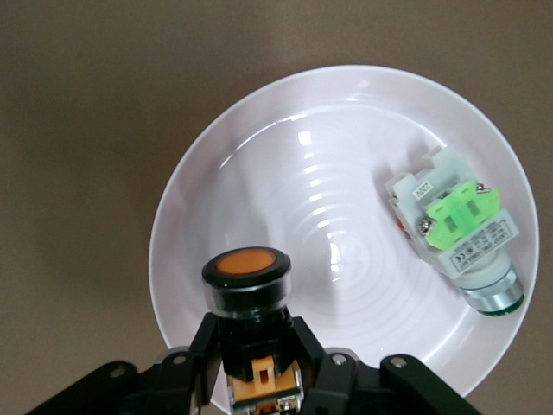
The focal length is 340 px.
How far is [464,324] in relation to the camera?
0.584 feet

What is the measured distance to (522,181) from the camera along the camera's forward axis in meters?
0.15

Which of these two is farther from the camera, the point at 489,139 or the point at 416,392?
the point at 489,139

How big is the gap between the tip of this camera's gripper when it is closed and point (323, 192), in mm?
75

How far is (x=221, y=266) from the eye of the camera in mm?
136

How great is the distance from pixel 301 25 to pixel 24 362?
0.22m

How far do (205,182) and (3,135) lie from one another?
9.4 centimetres

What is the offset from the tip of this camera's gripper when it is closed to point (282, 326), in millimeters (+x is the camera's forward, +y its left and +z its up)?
(-32, -12, 13)

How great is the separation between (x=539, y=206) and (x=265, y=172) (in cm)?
14.8

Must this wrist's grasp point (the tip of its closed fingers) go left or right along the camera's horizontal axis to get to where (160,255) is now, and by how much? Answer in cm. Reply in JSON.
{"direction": "left", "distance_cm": 4.3}

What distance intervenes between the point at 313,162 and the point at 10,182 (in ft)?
0.47

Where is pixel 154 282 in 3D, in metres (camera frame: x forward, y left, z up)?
(0.150, 0.056, -0.033)

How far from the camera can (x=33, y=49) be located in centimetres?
14.6

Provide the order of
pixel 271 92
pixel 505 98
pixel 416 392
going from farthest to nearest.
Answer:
pixel 505 98, pixel 271 92, pixel 416 392

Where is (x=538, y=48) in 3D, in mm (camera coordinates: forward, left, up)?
(163, -127, 78)

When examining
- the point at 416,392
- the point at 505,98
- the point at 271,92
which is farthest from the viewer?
the point at 505,98

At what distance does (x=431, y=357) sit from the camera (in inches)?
7.15

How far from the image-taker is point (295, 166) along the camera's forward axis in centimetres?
16.1

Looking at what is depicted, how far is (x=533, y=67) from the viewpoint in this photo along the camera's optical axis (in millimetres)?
164

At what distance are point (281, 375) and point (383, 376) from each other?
4.4cm

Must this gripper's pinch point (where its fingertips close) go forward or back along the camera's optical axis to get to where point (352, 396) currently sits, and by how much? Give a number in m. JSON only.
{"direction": "back", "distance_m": 0.066}

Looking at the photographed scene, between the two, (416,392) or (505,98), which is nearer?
(416,392)

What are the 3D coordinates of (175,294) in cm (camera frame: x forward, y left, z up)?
(15.9, 4.9, -4.1)

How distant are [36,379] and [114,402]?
0.11 m

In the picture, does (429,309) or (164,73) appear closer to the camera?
(164,73)

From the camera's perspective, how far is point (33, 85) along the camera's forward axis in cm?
14.8

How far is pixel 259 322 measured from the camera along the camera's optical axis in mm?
128
